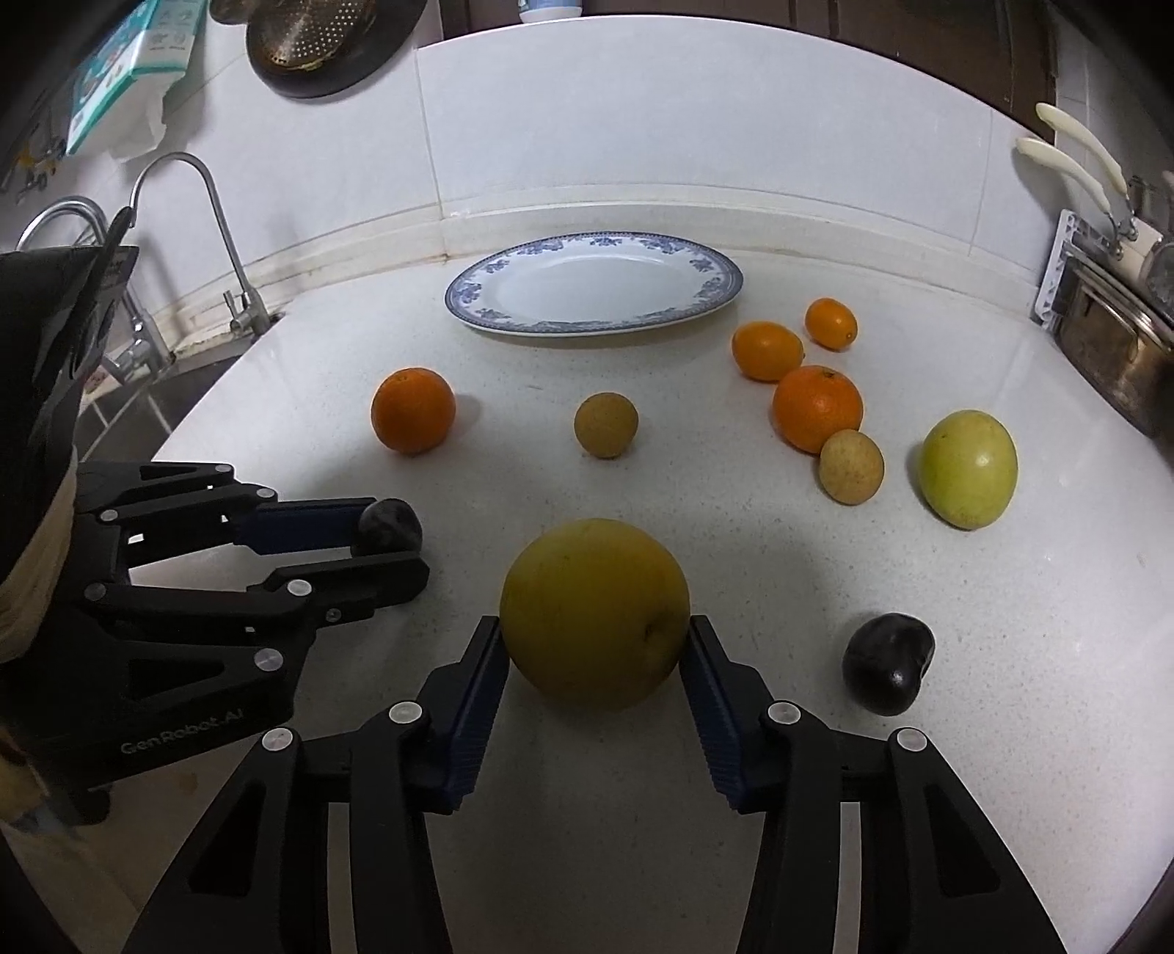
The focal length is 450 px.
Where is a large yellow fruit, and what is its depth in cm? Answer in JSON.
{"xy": [593, 601], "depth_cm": 9.2}
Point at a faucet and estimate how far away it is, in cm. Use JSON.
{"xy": [254, 319], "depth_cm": 36.5}
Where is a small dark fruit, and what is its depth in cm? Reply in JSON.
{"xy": [890, 650], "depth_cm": 10.0}
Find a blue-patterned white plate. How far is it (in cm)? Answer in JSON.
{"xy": [588, 282], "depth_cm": 31.1}
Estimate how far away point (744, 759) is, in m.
0.07
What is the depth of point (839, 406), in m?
0.16
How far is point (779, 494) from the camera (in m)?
0.17
